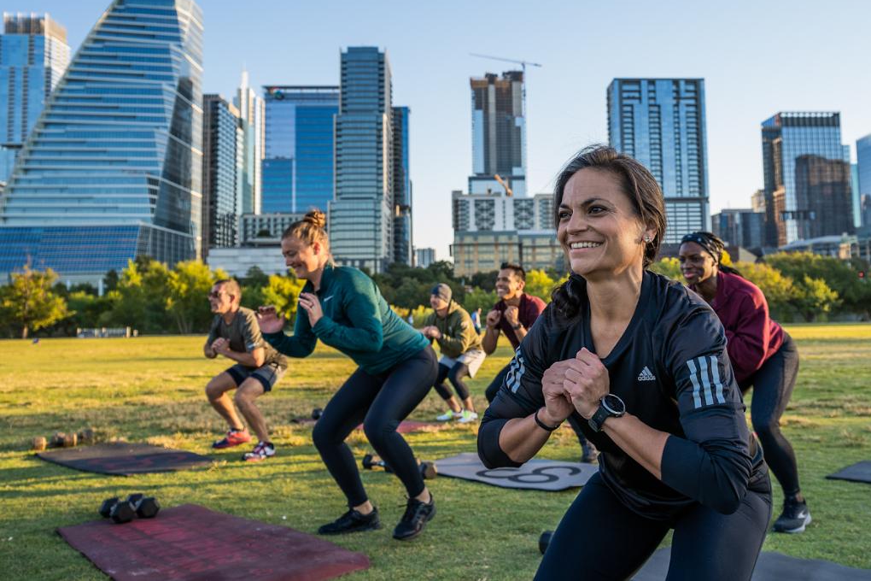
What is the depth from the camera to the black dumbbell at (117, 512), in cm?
556.2
